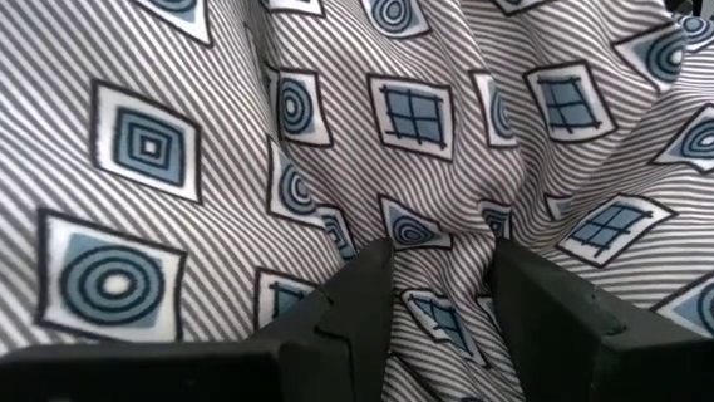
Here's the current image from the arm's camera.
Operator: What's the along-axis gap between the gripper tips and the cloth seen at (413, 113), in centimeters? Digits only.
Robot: 1.3
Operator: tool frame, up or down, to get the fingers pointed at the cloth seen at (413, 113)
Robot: up
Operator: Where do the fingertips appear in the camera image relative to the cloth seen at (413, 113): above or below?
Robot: below
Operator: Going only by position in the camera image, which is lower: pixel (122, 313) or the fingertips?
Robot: pixel (122, 313)
